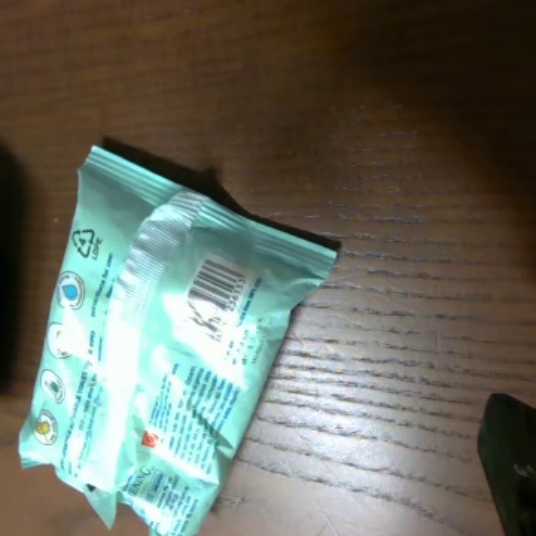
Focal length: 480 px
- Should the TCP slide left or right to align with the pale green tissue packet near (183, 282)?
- Left.
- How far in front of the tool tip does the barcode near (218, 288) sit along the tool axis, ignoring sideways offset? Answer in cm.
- About 5.2 cm.
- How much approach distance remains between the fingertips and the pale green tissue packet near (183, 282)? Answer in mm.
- About 54 mm.
